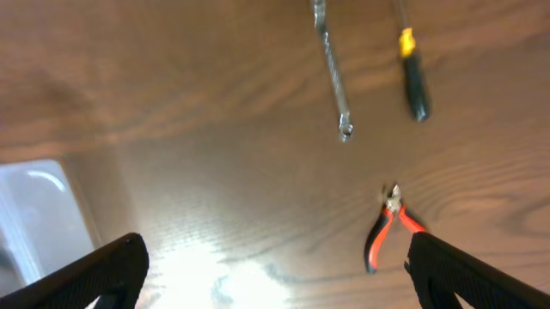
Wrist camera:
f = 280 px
what is distance of the surface at (115,57) to the camera
In centimetres, please. Just the number.
29
Could you check if the surface at (467,262) is closer to the camera than 10 centimeters?
yes
At what distance from the camera does the surface at (229,120) appear (centimetres)? Just the number.
31
How far is the surface at (433,87) to the surface at (115,57) (centimetres)? Just the number.
36
What's the depth of the surface at (433,87) in this frame (centimetres)? Just the number.
32
At what distance from the camera does the surface at (191,90) appear (centimetres)? Just the number.
30
